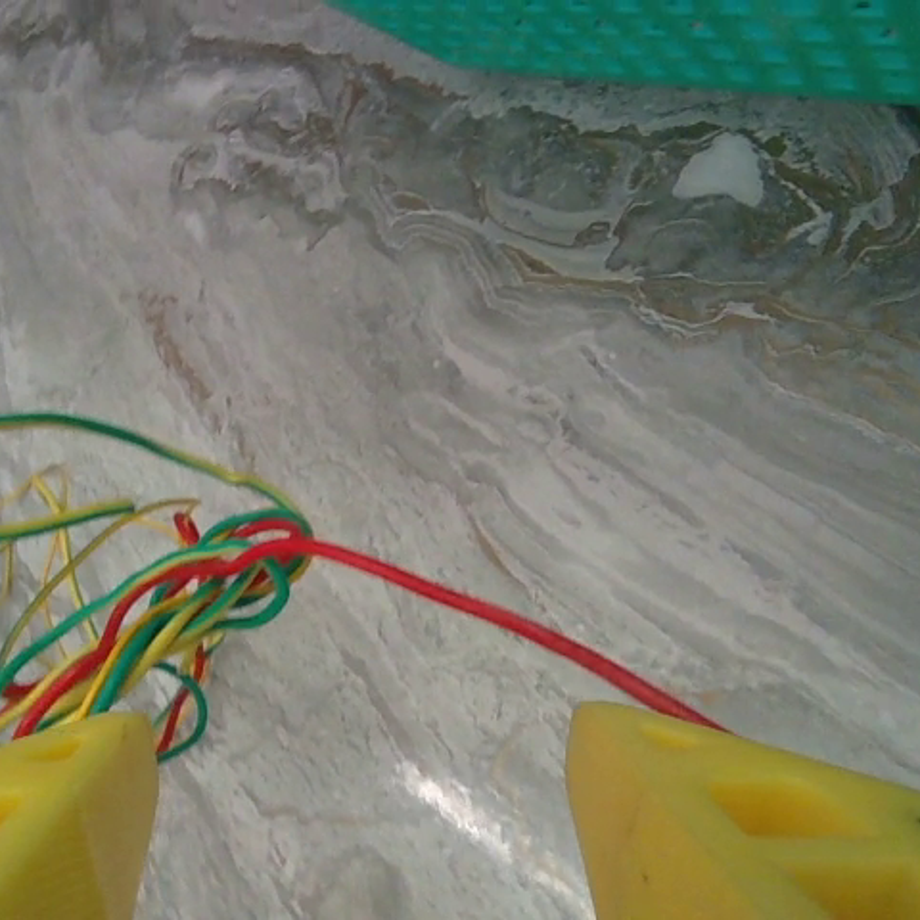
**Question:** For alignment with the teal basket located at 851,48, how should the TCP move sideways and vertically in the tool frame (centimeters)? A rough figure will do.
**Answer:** Move 9 cm right and 8 cm up.

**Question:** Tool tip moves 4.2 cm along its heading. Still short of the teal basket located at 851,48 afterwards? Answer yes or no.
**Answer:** Yes.

